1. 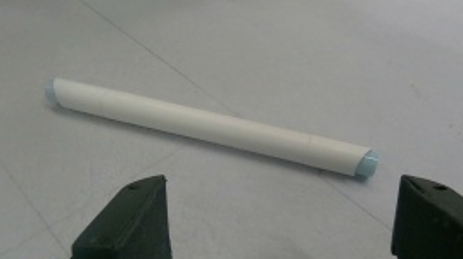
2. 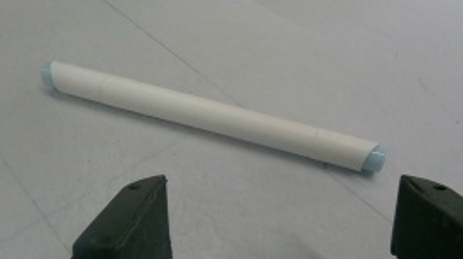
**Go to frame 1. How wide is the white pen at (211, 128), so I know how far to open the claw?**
0.013 m.

